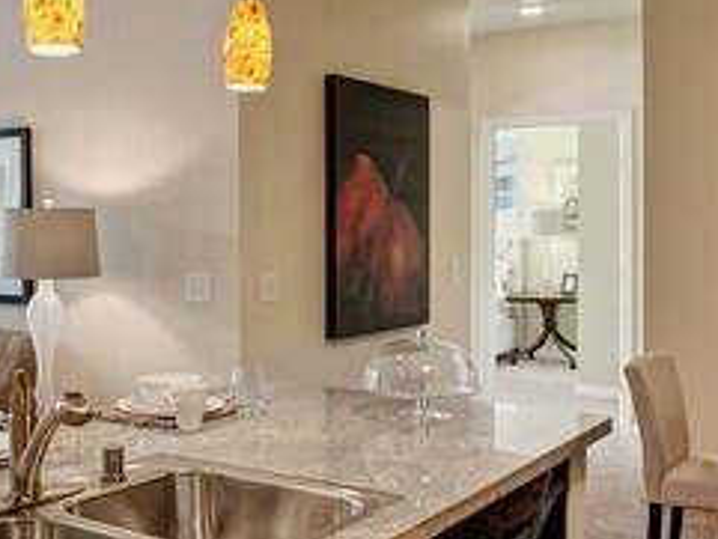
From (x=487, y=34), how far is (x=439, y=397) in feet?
15.9

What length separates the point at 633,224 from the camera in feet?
22.5

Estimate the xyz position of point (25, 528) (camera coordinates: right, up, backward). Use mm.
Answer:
(-559, -433, -1580)

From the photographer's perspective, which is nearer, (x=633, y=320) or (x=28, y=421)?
(x=28, y=421)

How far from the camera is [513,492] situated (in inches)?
81.1

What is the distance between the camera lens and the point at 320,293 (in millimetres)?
4329

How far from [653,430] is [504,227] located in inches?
264

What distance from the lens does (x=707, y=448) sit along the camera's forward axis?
16.7 feet

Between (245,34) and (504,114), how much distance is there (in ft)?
15.8

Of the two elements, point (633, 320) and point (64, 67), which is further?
point (633, 320)

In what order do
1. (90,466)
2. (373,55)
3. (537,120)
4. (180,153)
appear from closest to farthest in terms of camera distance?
(90,466)
(180,153)
(373,55)
(537,120)

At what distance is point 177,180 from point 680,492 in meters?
2.21

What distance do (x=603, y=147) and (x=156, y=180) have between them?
14.8ft

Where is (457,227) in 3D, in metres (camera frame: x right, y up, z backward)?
(0.53, 0.25, -5.68)

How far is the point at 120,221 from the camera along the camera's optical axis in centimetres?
410

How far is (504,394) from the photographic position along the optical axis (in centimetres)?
800

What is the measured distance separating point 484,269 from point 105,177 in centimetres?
361

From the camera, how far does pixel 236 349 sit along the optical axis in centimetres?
384

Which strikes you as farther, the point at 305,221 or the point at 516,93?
the point at 516,93

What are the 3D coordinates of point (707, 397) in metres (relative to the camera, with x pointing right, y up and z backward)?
(1.63, -0.60, -5.08)

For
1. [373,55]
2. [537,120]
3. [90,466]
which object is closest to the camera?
[90,466]

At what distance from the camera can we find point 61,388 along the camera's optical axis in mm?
4384

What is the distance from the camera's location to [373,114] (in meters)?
4.62
